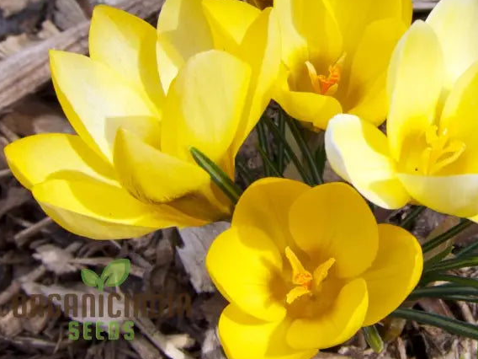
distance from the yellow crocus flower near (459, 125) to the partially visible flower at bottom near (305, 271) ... 4.9 cm
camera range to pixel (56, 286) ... 33.2 cm
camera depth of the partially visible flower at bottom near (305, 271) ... 24.0 cm
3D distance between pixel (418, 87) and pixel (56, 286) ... 15.8 cm
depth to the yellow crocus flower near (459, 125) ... 24.4 cm
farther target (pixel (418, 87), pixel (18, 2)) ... Pixel (18, 2)
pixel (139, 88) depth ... 25.4 cm
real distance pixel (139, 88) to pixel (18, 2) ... 16.8 cm
